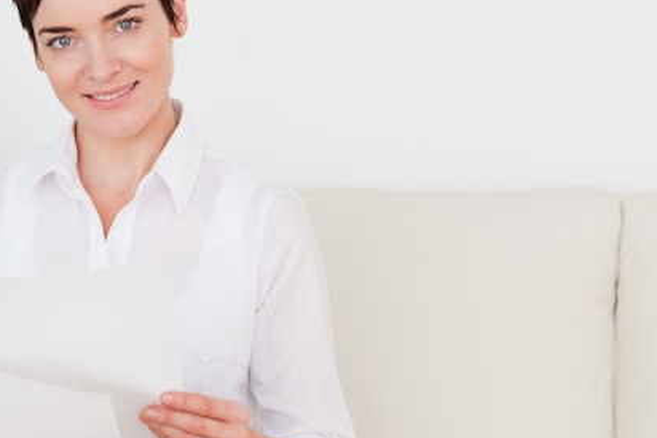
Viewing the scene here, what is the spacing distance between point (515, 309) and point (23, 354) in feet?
2.97

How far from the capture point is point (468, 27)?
243cm

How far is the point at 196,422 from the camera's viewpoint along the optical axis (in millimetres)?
1363

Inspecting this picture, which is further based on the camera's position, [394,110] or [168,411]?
[394,110]

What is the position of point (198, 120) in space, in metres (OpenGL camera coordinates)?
(-0.23, 0.18, -2.51)

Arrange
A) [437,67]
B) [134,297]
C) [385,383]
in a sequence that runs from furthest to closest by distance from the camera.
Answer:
1. [437,67]
2. [385,383]
3. [134,297]

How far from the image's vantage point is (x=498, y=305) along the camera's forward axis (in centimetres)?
209

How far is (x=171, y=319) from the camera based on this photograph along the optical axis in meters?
1.34

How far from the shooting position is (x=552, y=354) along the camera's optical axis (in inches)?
81.4

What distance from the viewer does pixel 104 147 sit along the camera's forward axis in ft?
5.61

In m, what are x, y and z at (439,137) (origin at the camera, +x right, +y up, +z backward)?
(0.19, 0.14, -2.45)

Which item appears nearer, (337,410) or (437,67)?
(337,410)

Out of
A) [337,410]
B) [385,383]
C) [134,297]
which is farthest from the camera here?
[385,383]

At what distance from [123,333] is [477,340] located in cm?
83

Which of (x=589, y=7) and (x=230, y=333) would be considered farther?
(x=589, y=7)

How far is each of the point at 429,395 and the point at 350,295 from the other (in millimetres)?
192

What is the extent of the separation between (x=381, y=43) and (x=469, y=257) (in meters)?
0.51

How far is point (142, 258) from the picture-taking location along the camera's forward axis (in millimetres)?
1661

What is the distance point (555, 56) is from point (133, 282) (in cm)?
125

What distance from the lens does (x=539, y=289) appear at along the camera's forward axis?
209cm

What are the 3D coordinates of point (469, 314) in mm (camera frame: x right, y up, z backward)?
(206, -140, -2082)

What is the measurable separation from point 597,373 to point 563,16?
0.65 meters

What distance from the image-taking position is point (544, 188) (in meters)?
2.38
